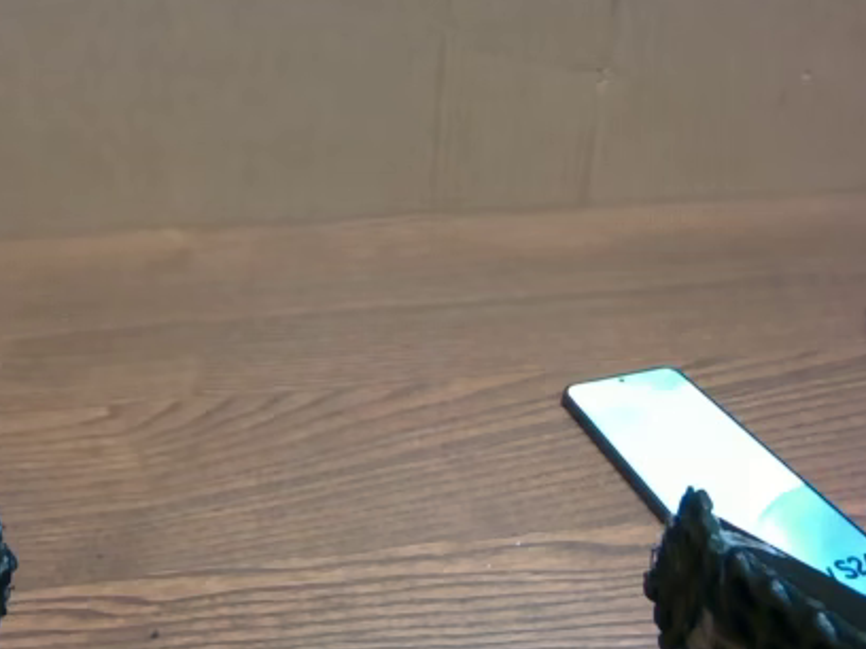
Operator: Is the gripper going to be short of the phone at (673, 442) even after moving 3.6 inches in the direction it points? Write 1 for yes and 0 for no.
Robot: 1
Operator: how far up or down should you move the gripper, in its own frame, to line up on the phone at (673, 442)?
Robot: You'd move 149 millimeters down.
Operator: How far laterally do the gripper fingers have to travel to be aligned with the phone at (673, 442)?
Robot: Something like 169 millimeters right.
